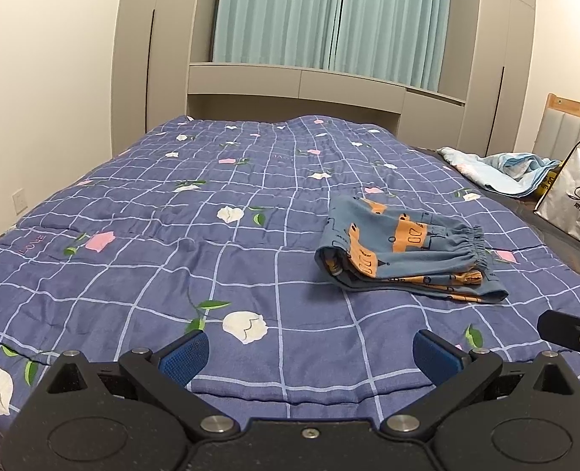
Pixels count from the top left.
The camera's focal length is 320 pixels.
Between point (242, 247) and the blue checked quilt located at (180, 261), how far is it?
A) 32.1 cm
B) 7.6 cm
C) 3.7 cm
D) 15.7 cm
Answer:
B
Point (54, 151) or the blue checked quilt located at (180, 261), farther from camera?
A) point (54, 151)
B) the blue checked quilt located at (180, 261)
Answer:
A
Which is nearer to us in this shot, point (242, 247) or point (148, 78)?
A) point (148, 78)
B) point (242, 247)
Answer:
B
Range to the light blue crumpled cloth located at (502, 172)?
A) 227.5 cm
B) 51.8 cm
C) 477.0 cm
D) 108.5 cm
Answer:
D
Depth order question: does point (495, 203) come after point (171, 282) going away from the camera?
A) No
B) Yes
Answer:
B
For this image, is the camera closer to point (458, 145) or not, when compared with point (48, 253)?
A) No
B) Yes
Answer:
A
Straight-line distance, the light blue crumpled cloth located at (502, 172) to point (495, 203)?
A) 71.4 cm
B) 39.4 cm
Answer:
A
